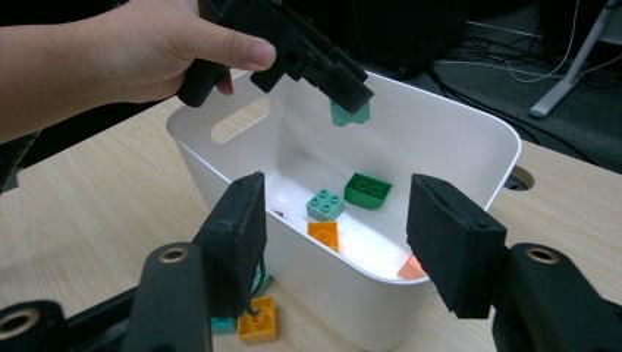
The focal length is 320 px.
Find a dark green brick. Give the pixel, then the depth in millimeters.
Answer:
(368, 191), 368 millimeters

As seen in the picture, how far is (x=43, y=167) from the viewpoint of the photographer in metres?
0.475

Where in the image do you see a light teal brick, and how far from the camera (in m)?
(326,204), 0.357 m

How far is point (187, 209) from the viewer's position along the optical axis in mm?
400

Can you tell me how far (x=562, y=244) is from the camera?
0.334m

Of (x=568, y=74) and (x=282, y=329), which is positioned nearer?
(x=282, y=329)

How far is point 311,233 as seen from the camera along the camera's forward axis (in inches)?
13.21

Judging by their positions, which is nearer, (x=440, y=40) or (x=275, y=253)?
(x=275, y=253)

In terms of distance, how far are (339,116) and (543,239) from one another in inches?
10.50

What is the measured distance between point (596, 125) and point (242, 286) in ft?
6.278

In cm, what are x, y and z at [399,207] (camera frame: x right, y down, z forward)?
(10.3, 3.7, 36.9)

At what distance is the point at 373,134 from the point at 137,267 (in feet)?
0.975

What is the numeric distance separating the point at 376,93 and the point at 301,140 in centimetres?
13.5

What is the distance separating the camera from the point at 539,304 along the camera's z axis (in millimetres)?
54

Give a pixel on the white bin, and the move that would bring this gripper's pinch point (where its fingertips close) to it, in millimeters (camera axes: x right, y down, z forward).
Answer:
(506, 138), offset (143, -35, 132)

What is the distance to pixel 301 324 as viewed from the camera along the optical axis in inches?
11.50

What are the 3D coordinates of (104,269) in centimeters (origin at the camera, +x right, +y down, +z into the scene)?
(-22.5, 10.3, 34.6)

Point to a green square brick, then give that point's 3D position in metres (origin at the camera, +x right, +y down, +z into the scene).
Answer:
(348, 118), at (0.031, -0.046, 0.258)

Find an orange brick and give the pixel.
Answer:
(324,235)

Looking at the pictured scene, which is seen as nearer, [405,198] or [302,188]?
[405,198]

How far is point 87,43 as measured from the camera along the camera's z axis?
0.617ft

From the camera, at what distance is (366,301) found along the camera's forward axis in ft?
0.617
